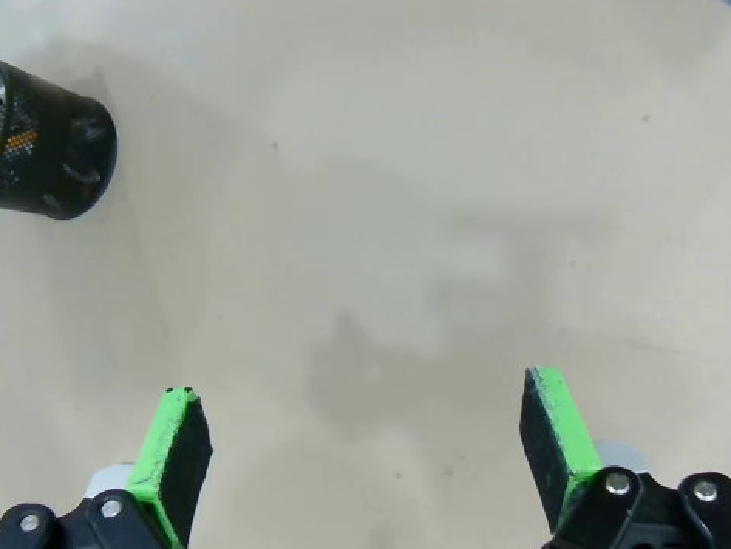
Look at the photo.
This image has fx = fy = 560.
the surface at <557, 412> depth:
4.5 inches.
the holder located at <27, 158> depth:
9.7 inches.
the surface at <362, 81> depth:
11.3 inches.
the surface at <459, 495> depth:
10.9 inches.
